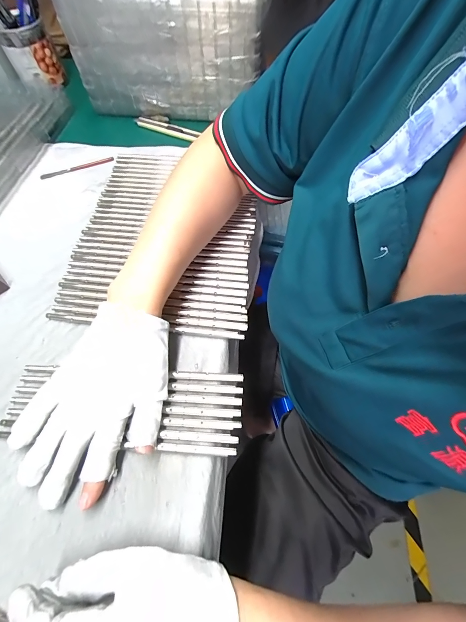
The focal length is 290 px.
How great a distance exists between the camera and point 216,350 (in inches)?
11.59

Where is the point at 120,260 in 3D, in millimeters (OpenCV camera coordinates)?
(-134, -60, 341)

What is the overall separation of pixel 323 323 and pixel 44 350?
27.6 centimetres

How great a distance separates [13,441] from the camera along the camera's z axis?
0.242 m

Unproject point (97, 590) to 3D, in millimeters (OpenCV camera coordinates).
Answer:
(-84, 174, 179)

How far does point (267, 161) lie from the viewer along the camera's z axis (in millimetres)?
266

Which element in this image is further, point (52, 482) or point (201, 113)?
point (201, 113)

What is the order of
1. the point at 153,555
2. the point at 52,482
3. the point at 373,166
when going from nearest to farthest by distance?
the point at 373,166 < the point at 153,555 < the point at 52,482

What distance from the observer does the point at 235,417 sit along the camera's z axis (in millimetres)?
256

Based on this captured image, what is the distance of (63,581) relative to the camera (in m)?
0.180

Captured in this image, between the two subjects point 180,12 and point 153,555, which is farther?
point 180,12

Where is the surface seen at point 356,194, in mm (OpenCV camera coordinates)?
(74, -70, 174)

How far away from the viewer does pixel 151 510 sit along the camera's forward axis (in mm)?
231

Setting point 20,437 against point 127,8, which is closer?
point 20,437

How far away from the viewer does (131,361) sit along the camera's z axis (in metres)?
0.252

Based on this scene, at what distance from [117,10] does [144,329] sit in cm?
41.4

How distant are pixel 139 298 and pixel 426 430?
0.746 feet

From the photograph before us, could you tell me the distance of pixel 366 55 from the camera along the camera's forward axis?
0.181 meters

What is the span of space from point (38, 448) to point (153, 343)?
0.126 m

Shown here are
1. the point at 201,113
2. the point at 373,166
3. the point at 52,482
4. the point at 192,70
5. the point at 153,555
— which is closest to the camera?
the point at 373,166

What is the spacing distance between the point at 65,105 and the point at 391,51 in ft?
1.673

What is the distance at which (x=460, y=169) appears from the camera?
0.495 feet

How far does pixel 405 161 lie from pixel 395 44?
7.1 cm
